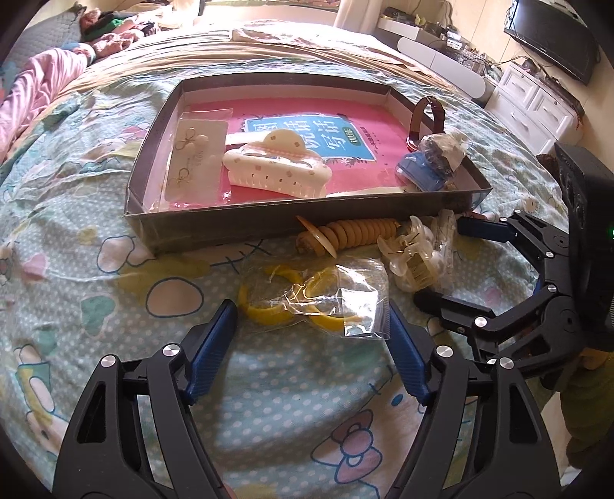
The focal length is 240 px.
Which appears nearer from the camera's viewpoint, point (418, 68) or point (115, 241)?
point (115, 241)

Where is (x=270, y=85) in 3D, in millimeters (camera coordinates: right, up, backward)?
(-47, 206, -253)

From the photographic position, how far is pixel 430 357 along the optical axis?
0.07 metres

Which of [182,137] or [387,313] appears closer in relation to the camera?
[387,313]

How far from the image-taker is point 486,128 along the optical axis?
402mm

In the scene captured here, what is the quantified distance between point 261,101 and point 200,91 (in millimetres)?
81

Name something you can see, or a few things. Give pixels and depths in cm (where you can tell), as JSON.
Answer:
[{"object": "blue clip", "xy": [420, 172], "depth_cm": 18.9}, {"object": "dark shallow box", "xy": [215, 227], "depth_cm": 12.4}, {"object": "yellow spiral hair tie", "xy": [353, 232]}, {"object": "brown strap", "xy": [426, 114]}, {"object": "earring card", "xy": [195, 161], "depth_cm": 14.4}, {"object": "Hello Kitty cover", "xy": [268, 402], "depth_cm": 9.4}]

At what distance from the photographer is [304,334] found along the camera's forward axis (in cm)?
11.9

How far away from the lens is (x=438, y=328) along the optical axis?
0.411ft

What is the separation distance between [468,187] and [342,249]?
7.09 inches

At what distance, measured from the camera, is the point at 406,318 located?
0.13 m

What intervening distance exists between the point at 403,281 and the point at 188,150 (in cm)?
16.6

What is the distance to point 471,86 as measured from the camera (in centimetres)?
101.9

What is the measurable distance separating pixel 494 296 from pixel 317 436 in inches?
6.85

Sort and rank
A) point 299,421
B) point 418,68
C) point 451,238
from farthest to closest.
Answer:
point 418,68 → point 451,238 → point 299,421

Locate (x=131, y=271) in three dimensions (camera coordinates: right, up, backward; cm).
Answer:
(-10.7, -1.6, -11.5)

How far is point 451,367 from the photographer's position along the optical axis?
0.06m

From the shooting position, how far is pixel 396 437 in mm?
88
